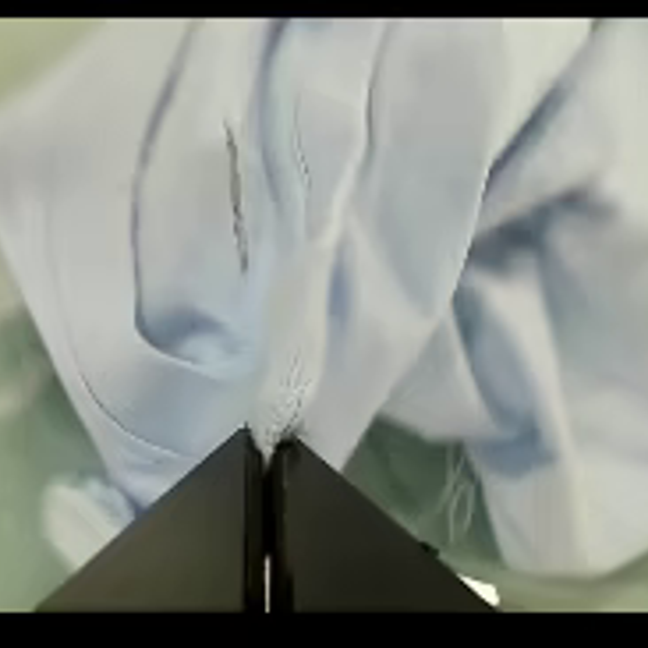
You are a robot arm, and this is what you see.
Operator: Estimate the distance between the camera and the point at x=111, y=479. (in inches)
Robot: 10 inches
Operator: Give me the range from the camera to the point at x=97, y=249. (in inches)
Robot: 10 inches
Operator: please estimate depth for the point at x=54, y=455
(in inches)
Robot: 10 inches
